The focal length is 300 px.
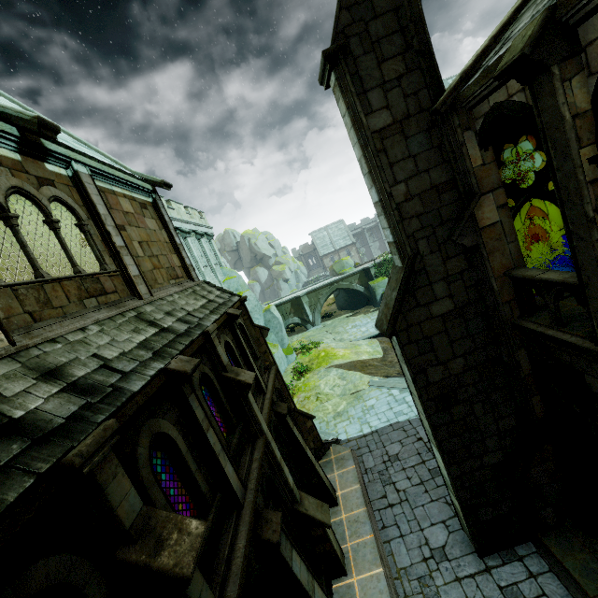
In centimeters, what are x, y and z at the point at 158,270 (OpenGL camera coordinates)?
(-470, 95, -999)

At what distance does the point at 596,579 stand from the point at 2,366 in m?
13.1

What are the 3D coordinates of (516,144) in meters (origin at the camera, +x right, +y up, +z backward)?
(5.37, 3.82, -7.39)

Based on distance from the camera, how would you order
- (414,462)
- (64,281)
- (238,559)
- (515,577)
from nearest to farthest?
1. (238,559)
2. (64,281)
3. (515,577)
4. (414,462)

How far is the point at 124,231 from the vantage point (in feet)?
29.3

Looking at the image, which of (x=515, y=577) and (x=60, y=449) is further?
(x=515, y=577)

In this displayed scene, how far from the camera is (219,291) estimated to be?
13016mm

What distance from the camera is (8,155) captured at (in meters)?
5.90

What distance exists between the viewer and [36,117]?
19.4ft

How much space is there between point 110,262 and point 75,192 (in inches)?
73.1

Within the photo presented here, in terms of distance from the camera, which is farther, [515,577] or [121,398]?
[515,577]

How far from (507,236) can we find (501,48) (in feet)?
12.3

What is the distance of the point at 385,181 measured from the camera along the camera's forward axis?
6.97 meters

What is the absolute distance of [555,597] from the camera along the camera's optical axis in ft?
24.6

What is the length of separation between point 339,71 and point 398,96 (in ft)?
4.73

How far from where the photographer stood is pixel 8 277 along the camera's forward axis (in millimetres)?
12742

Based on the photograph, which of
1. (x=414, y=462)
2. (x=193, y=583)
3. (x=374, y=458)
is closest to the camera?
(x=193, y=583)

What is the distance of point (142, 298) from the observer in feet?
26.6

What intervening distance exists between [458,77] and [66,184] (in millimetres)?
9354

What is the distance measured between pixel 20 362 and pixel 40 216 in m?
3.63

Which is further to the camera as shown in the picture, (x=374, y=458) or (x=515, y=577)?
(x=374, y=458)

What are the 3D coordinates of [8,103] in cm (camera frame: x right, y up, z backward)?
(-960, 648, -990)

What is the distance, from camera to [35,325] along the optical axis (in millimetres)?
5004
